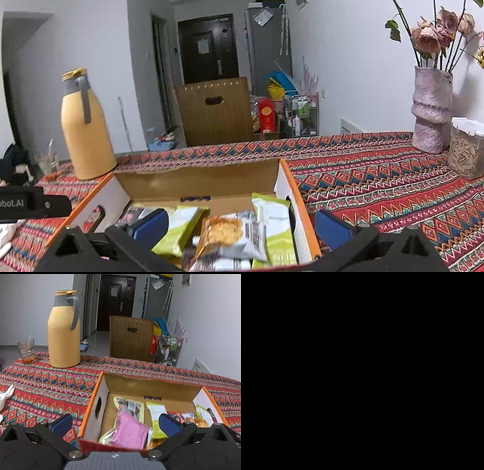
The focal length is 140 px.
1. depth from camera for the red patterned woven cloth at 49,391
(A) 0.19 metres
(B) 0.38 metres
B
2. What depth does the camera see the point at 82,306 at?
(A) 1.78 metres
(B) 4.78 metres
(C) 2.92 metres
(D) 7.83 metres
C
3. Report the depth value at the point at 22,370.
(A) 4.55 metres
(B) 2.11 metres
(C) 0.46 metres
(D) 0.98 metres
C
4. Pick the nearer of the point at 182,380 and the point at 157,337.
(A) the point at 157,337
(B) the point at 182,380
B
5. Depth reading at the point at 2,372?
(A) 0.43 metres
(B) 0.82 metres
A
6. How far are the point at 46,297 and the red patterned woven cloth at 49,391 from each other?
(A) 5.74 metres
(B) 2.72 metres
B
